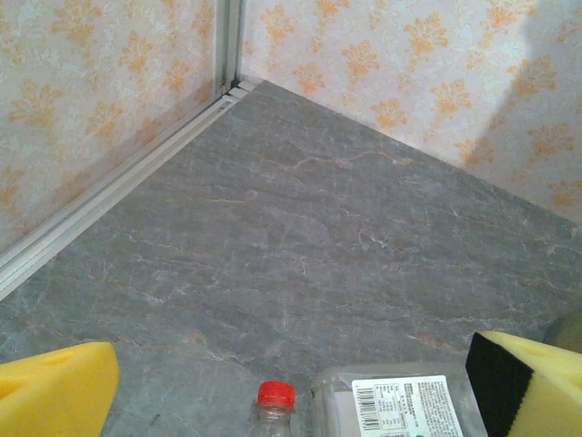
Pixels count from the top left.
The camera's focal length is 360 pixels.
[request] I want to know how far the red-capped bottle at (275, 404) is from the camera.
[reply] 0.277 meters.
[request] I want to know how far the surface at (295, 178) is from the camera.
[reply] 0.491 meters.
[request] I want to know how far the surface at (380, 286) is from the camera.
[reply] 0.410 meters.
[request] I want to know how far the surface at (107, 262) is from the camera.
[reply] 0.370 meters.
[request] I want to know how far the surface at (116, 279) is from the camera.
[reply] 0.361 meters.
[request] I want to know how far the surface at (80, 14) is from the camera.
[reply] 0.356 meters.
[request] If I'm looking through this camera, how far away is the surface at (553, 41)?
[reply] 0.414 meters.
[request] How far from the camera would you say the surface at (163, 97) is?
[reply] 0.534 meters.
